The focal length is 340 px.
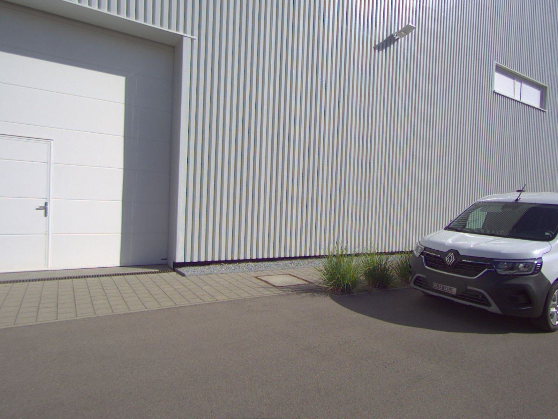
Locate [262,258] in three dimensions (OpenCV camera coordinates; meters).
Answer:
(-0.38, 1.09, 7.92)

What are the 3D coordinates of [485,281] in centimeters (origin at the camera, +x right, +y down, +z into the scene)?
(254, 85, 434)

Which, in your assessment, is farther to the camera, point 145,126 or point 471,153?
point 471,153

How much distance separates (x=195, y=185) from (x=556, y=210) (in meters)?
5.82

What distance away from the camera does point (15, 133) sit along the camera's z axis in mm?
5686

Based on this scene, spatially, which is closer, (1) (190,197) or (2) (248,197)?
(1) (190,197)

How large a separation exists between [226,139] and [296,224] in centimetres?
252

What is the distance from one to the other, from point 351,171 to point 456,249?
4.73 m

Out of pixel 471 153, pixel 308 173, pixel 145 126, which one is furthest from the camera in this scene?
pixel 471 153

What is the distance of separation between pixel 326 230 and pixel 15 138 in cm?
670

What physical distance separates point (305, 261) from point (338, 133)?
10.7 ft

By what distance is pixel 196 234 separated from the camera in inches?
270

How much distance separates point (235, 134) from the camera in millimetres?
7244

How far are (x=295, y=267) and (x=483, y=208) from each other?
3.63m

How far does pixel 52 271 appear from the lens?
604cm

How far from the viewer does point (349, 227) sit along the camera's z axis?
362 inches

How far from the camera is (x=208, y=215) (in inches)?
275

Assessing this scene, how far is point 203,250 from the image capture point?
6.93m

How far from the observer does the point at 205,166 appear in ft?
22.6

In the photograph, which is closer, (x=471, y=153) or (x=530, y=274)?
(x=530, y=274)

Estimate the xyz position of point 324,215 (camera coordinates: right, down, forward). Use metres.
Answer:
(1.15, 0.16, 8.71)

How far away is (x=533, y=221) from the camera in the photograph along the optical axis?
612 centimetres

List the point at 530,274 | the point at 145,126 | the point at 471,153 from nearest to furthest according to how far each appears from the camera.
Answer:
1. the point at 530,274
2. the point at 145,126
3. the point at 471,153
